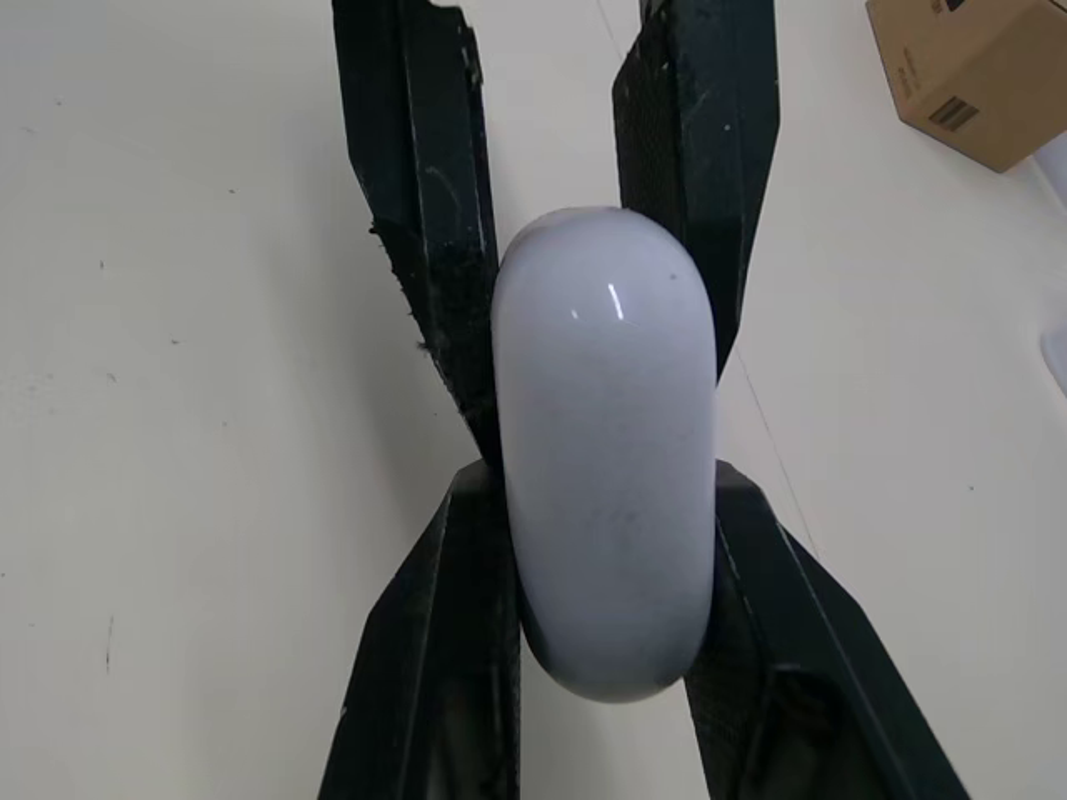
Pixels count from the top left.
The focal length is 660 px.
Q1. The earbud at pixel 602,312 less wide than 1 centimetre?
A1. No

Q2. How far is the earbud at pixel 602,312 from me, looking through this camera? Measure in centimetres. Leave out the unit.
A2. 5.7

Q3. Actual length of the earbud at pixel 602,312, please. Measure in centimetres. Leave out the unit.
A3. 4.9

